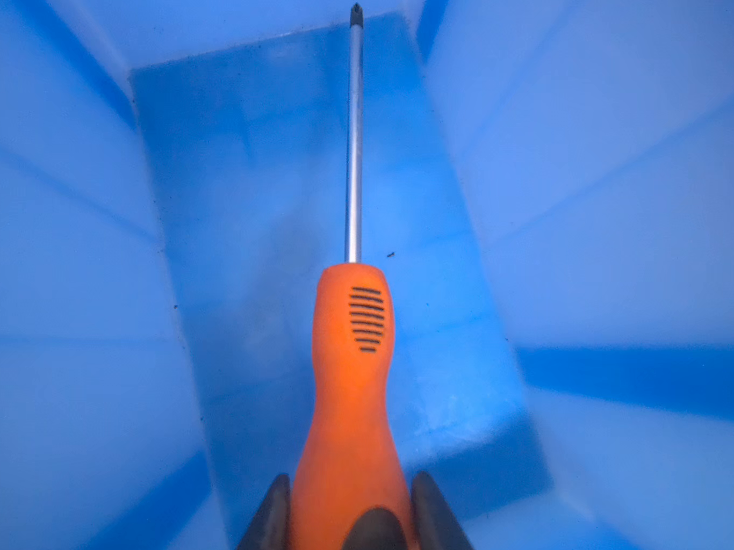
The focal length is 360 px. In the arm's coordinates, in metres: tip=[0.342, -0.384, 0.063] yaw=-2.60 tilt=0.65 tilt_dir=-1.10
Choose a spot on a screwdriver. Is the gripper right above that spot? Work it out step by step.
Screwdriver: pixel (350, 380)
Where the gripper would land: (351, 490)
Error right in the image ≈ -0.001 m
Error up in the image ≈ 0.027 m
Image right, in the arm's axes = (cos(yaw), sin(yaw)) = (cos(-2.60), sin(-2.60)) = (-0.857, -0.516)
Image up, in the arm's axes = (-sin(yaw), cos(yaw)) = (0.516, -0.857)
Move = error right × image right + error up × image up = -0.001 × (-0.857, -0.516) + 0.027 × (0.516, -0.857) = (0.015, -0.023) m
New position = tip + move = (0.342, -0.384) + (0.015, -0.023) = (0.357, -0.407) m
Distance to move = √(0.015² + (-0.023)²) = 0.027 m
Lined up (within 0.02 m)? 0.027 ≥ 0.02, so no
